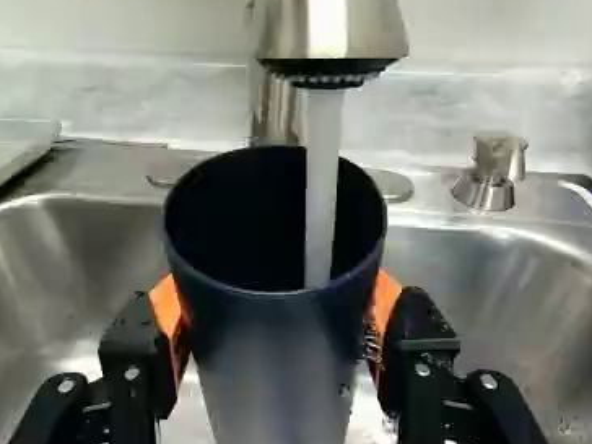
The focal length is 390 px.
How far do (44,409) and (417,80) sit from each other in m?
0.397

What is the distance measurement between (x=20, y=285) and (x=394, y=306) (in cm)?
37.2

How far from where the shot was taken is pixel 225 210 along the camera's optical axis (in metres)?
0.166

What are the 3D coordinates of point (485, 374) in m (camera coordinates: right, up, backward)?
(0.059, -0.048, -0.127)

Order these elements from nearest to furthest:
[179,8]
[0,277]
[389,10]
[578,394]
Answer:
1. [389,10]
2. [578,394]
3. [0,277]
4. [179,8]

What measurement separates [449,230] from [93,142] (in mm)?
396

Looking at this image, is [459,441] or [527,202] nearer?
[459,441]

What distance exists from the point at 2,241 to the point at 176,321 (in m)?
0.302

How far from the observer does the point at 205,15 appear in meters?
0.399

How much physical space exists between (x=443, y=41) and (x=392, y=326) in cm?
35.6

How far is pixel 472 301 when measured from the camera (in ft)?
1.170

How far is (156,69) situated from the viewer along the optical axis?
16.29 inches

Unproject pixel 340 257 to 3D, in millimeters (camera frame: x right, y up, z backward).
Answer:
(19, -16, -169)

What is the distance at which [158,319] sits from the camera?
0.451 ft

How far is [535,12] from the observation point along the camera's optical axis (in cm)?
37.1

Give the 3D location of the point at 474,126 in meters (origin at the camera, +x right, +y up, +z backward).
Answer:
(0.185, 0.100, -0.411)

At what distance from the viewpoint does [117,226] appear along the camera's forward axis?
1.211ft

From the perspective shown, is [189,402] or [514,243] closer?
[514,243]

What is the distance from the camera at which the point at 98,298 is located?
0.411 meters

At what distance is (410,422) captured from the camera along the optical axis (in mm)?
112

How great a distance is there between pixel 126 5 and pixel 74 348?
377mm

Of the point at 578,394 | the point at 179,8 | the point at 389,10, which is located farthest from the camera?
the point at 179,8
